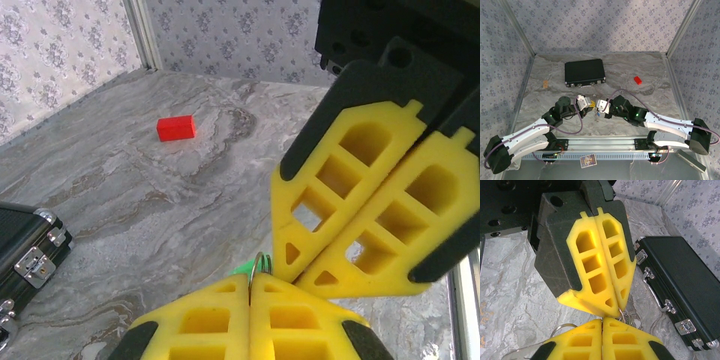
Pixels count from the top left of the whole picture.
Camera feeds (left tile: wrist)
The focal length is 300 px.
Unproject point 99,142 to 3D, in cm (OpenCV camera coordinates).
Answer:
(-25.6, -6.7, 52.2)

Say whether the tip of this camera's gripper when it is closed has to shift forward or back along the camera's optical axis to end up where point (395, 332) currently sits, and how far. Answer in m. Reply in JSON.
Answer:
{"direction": "forward", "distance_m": 0.163}

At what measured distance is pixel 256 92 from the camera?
62.1 centimetres

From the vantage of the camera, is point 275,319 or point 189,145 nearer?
point 275,319

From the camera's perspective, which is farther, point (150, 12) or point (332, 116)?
point (150, 12)

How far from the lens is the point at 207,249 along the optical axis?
13.24 inches

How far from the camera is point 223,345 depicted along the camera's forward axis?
5.7 centimetres

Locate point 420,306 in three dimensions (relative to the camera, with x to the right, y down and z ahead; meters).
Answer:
(0.164, 0.117, 0.270)

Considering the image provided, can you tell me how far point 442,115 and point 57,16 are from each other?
75.3cm

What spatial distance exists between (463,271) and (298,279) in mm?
296

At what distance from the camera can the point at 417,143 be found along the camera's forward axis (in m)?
0.077

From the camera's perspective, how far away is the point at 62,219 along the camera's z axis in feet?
1.276

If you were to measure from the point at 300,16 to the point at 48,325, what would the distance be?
2.220ft

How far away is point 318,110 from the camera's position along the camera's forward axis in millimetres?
81

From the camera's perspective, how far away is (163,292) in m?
0.300

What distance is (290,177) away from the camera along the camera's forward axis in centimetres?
8.4

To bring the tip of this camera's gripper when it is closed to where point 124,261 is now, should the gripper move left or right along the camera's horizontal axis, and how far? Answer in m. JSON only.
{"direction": "left", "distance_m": 0.136}

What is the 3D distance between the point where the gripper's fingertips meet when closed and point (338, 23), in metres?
0.091

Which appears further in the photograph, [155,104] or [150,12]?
[150,12]

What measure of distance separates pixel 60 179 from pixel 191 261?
27.5 centimetres

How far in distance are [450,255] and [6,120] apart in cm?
70.4

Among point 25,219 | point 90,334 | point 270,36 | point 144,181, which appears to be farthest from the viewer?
point 270,36

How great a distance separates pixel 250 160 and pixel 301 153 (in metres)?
0.369

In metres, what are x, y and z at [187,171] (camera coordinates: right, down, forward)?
(-0.085, -0.014, 0.444)

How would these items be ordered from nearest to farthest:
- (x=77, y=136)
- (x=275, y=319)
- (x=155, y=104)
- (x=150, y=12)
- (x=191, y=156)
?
1. (x=275, y=319)
2. (x=191, y=156)
3. (x=77, y=136)
4. (x=155, y=104)
5. (x=150, y=12)

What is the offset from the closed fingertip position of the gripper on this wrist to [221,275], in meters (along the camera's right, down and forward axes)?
(-0.025, 0.065, 0.218)

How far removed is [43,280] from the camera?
30.0 cm
